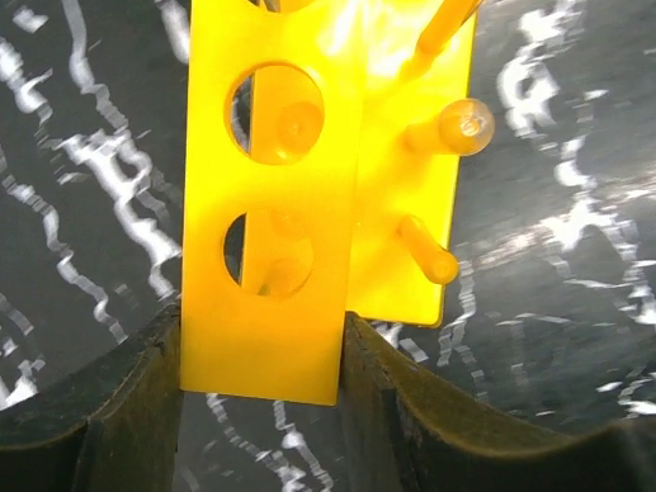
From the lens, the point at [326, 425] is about 8.9 inches away.
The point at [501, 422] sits 3.1 inches from the camera.
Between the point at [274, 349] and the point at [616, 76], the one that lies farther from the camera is the point at [616, 76].
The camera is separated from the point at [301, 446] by 9.0 inches.
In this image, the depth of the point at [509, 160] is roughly 8.1 inches.
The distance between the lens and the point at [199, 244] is 4.9 inches.
